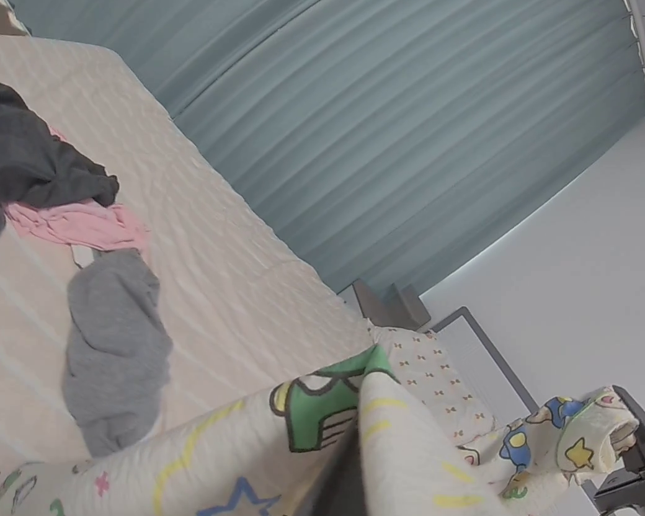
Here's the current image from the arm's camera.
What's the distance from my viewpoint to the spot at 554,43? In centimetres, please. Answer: 123cm.
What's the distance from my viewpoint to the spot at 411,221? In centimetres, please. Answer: 175cm.
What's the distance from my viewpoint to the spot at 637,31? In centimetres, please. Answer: 111cm.
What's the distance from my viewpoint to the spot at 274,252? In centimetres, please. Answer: 123cm.
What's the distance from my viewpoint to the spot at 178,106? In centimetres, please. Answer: 132cm.
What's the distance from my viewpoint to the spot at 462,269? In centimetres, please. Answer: 188cm.
